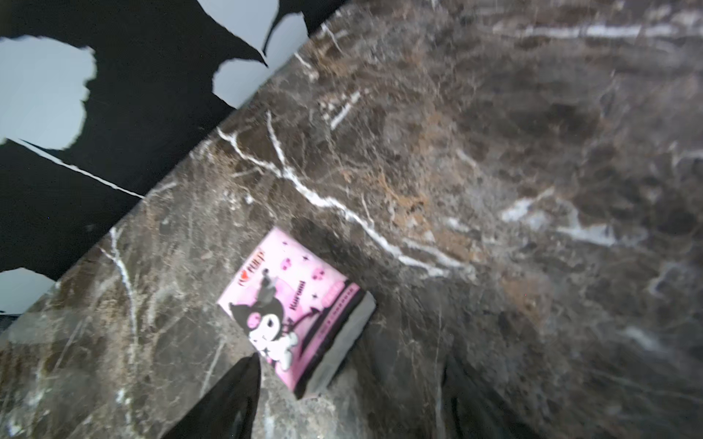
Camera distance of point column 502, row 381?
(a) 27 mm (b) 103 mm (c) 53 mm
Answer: b
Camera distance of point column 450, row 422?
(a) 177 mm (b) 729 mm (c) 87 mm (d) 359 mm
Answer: c
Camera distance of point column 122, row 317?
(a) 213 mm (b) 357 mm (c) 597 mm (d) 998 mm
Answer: a
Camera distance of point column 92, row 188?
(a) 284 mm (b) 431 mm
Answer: a
